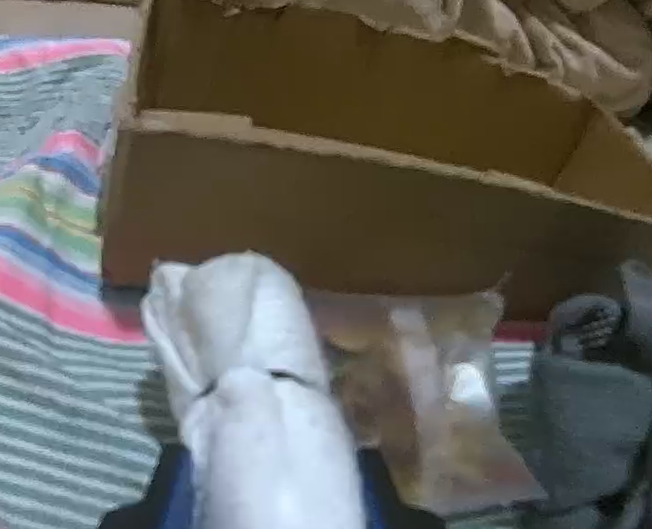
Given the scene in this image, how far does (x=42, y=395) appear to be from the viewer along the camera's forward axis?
13.3cm

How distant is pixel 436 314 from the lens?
0.596 feet

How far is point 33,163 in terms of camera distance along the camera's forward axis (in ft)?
0.64

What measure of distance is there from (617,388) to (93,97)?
0.826 feet

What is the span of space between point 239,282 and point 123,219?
49 millimetres

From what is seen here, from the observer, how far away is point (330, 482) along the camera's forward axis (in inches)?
3.84

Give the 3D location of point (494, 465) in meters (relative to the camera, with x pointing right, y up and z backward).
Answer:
(0.054, -0.061, -0.161)

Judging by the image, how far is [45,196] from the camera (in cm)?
18.9

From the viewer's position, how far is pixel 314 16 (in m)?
0.24

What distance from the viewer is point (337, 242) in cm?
17.6

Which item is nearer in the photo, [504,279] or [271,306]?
[271,306]

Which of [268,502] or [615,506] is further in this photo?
[615,506]

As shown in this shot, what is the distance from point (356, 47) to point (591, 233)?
0.14 meters

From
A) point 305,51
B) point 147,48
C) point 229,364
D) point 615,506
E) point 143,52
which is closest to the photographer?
point 229,364

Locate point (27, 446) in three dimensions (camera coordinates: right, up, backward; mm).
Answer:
(-75, -45, -121)

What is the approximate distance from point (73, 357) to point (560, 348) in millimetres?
157

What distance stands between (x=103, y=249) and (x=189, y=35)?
0.392ft

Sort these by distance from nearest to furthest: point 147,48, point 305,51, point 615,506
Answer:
point 615,506
point 147,48
point 305,51

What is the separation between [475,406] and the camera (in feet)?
0.55

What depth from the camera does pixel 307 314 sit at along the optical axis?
0.434 ft

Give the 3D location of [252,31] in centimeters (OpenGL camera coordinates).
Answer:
(-3.1, 10.7, -23.8)

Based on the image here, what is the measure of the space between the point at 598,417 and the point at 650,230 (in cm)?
8.5

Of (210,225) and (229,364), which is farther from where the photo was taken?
(210,225)
